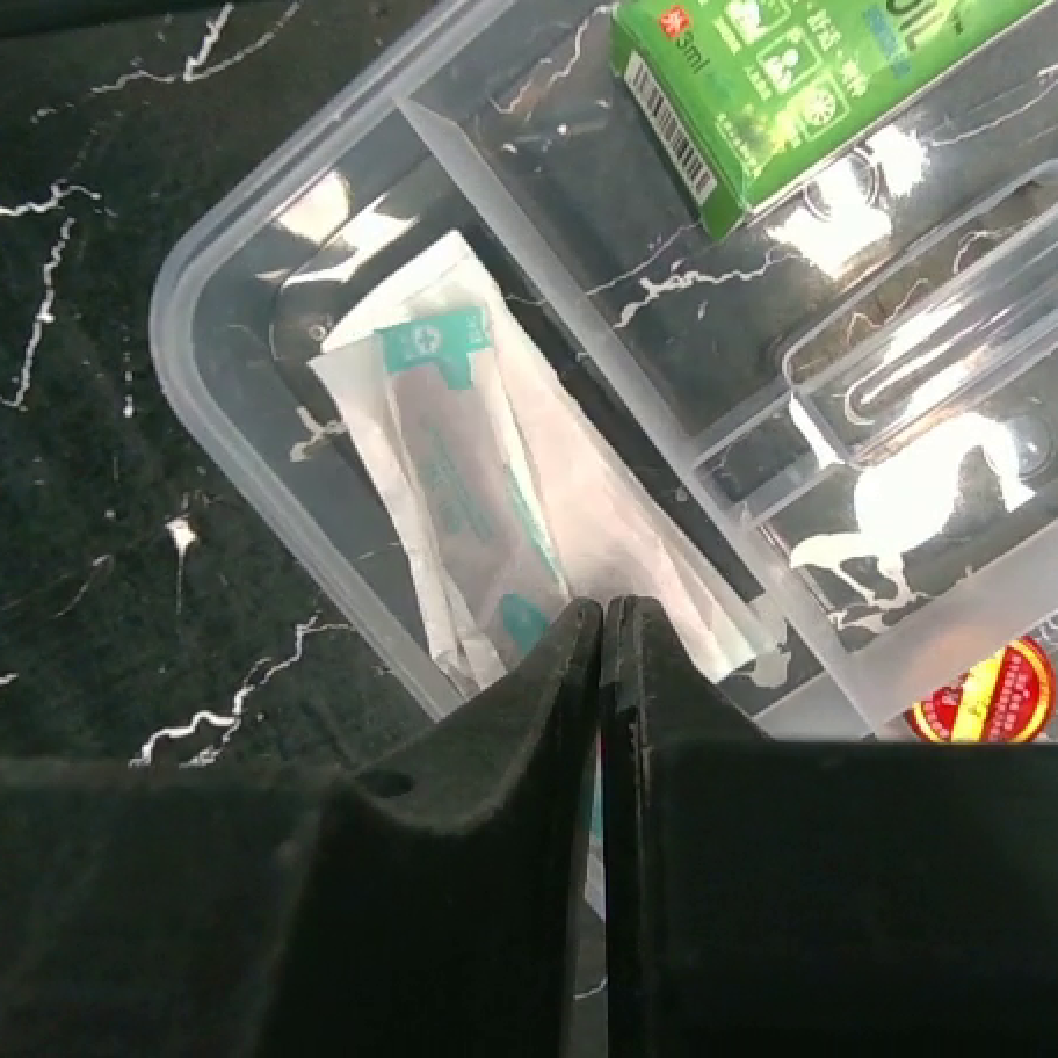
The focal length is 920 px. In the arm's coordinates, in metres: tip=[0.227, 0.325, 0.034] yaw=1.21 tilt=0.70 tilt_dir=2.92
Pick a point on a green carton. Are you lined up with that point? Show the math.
Green carton: at (838, 40)
Going straight down, the gripper lands at: (604, 612)
Error right in the image ≈ 0.033 m
Error up in the image ≈ 0.083 m
Image right, in the arm's axes = (cos(yaw), sin(yaw)) = (cos(1.21), sin(1.21)) = (0.353, 0.936)
Image up, in the arm's axes = (-sin(yaw), cos(yaw)) = (-0.936, 0.353)
Move = error right × image right + error up × image up = 0.033 × (0.353, 0.936) + 0.083 × (-0.936, 0.353) = (-0.066, 0.060) m
New position = tip + move = (0.227, 0.325) + (-0.066, 0.060) = (0.161, 0.385) m
Distance to move = √((-0.066)² + 0.060²) = 0.089 m
Lined up (within 0.02 m)? 0.089 ≥ 0.02, so no
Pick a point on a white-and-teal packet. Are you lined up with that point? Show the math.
White-and-teal packet: at (455, 467)
Going straight down, the gripper lands at: (604, 612)
Error right in the image ≈ -0.024 m
Error up in the image ≈ 0.023 m
Image right, in the arm's axes = (cos(yaw), sin(yaw)) = (cos(1.21), sin(1.21)) = (0.353, 0.936)
Image up, in the arm's axes = (-sin(yaw), cos(yaw)) = (-0.936, 0.353)
Move = error right × image right + error up × image up = -0.024 × (0.353, 0.936) + 0.023 × (-0.936, 0.353) = (-0.030, -0.014) m
New position = tip + move = (0.227, 0.325) + (-0.030, -0.014) = (0.197, 0.311) m
Distance to move = √((-0.030)² + (-0.014)²) = 0.033 m
Lined up (within 0.02 m)? 0.033 ≥ 0.02, so no
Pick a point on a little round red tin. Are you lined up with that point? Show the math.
Little round red tin: at (982, 692)
Going straight down, the gripper lands at: (604, 612)
Error right in the image ≈ 0.065 m
Error up in the image ≈ -0.015 m
Image right, in the arm's axes = (cos(yaw), sin(yaw)) = (cos(1.21), sin(1.21)) = (0.353, 0.936)
Image up, in the arm's axes = (-sin(yaw), cos(yaw)) = (-0.936, 0.353)
Move = error right × image right + error up × image up = 0.065 × (0.353, 0.936) + (-0.015) × (-0.936, 0.353) = (0.037, 0.056) m
New position = tip + move = (0.227, 0.325) + (0.037, 0.056) = (0.264, 0.381) m
Distance to move = √(0.037² + 0.056²) = 0.067 m
Lined up (within 0.02 m)? 0.067 ≥ 0.02, so no
